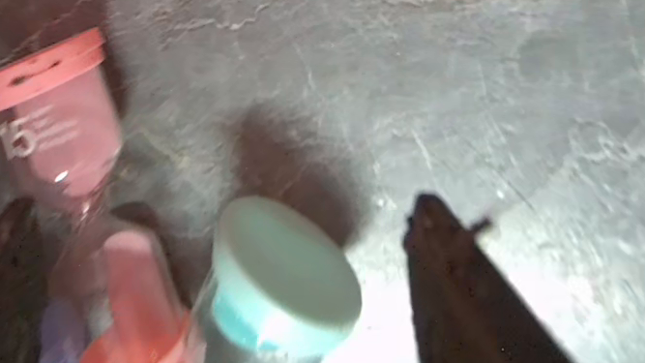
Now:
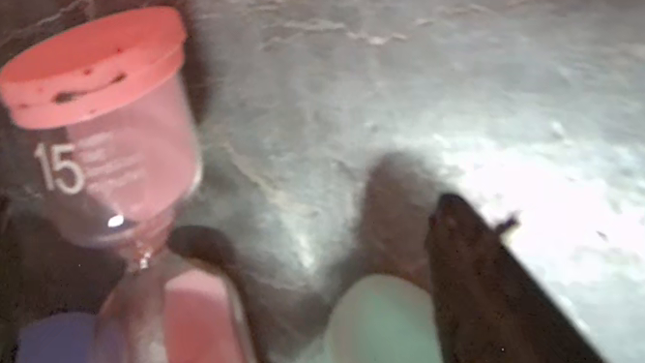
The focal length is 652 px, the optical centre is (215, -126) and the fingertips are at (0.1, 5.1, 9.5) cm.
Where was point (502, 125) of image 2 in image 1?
[320, 69]
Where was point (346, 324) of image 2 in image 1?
[228, 224]
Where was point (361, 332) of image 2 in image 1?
[239, 227]
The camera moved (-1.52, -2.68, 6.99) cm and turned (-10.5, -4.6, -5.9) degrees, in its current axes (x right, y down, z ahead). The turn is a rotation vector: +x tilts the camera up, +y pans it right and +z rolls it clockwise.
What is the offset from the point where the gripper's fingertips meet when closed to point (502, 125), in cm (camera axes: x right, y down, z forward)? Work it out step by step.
In image 1: (320, 69)
Lens distortion: small
With the camera's turn undone = (320, 69) rotated by (10.5, 4.6, 5.9) degrees = (355, -42)
Parallax in y = -42 - 125 = -167 px
Pixels from centre = -42 - (-126) = 84 px
Depth = (focal length · move down - pixels from centre · move ahead) / parallax = (652 · (-2.68) - 84 · 6.99) / (-167) = (-1747.36 - 587.16) / (-167) = -2334.52 / (-167) = 14.0 cm
Right of the camera ≈ 6.2 cm
Down from the camera ≈ 5.0 cm
Offset = (right, down, depth) - fingertips = (6.2, 5.0, 14.0) - (0.1, 5.1, 9.5) = (6.1, -0.1, 4.5) cm
Would the fingertips close on that exact spot? no
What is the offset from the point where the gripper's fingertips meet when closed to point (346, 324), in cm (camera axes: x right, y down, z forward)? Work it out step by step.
In image 1: (228, 224)
Lens distortion: small
With the camera's turn undone = (228, 224) rotated by (10.5, 4.6, 5.9) degrees = (250, 85)
Parallax in y = 85 - 324 = -239 px
Pixels from centre = 85 - (-126) = 211 px
Depth = (focal length · move down - pixels from centre · move ahead) / parallax = (652 · (-2.68) - 211 · 6.99) / (-239) = (-1747.36 - 1474.89) / (-239) = -3222.25 / (-239) = 13.5 cm
Right of the camera ≈ 2.7 cm
Down from the camera ≈ 8.7 cm
Offset = (right, down, depth) - fingertips = (2.7, 8.7, 13.5) - (0.1, 5.1, 9.5) = (2.6, 3.6, 4.0) cm
Would the fingertips close on that exact spot? no
